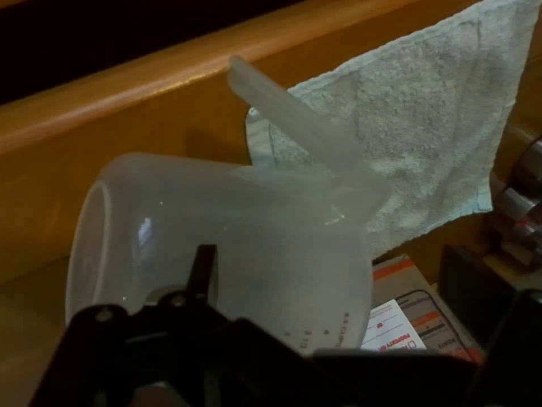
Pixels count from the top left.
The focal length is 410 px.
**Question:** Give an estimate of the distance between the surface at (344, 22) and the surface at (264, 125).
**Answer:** 7.4 cm

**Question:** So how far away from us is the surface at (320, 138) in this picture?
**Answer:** 27.5 cm

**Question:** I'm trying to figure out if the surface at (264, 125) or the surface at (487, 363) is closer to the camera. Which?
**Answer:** The surface at (487, 363)

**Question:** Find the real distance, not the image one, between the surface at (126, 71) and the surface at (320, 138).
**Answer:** 12.6 cm

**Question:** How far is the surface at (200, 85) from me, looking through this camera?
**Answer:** 22.4 cm

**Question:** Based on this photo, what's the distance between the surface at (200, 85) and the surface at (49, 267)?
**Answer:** 14.8 cm

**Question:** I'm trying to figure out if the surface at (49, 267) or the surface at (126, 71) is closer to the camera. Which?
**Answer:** The surface at (126, 71)

